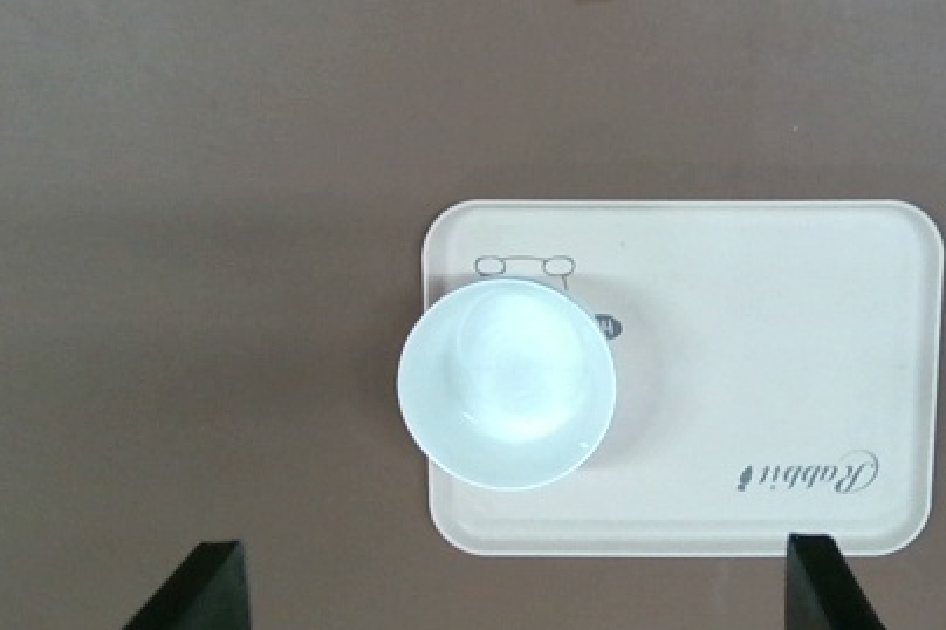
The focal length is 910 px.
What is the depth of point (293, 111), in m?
0.53
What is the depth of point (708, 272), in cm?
54.0
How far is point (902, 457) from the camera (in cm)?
55.2
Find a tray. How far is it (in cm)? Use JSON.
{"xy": [771, 329], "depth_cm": 54.4}
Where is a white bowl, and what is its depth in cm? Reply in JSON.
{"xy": [506, 364], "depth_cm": 53.4}
